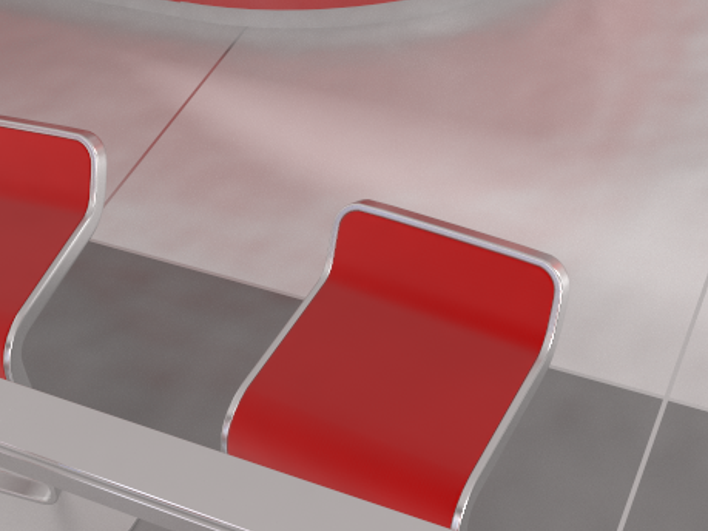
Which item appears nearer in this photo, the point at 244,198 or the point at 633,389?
the point at 633,389

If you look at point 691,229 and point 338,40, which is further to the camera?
point 338,40

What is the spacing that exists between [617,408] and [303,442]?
111 centimetres

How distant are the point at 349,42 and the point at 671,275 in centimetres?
125

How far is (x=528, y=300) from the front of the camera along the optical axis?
6.96 ft

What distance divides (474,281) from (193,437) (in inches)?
41.7

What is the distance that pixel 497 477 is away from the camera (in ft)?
9.39

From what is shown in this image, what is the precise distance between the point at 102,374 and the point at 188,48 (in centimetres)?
125

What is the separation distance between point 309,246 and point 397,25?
930 millimetres

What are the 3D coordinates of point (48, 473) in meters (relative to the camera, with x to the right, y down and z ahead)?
(-0.38, 0.26, 1.71)

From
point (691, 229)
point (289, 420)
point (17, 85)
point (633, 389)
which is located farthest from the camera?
point (17, 85)

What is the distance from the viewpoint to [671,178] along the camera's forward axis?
11.3 feet

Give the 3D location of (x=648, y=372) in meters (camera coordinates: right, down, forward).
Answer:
(0.63, 0.23, 3.02)

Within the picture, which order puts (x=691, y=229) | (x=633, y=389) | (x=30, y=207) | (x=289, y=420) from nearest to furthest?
(x=289, y=420) → (x=30, y=207) → (x=633, y=389) → (x=691, y=229)

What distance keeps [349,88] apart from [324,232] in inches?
22.5

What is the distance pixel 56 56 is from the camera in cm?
405

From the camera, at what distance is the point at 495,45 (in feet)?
12.8

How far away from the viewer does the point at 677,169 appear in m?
3.46

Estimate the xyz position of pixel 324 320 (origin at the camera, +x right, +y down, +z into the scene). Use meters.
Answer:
(-0.05, 0.09, 2.20)

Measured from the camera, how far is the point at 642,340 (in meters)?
3.09

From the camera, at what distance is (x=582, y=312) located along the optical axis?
3.16m

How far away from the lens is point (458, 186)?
3.49 meters
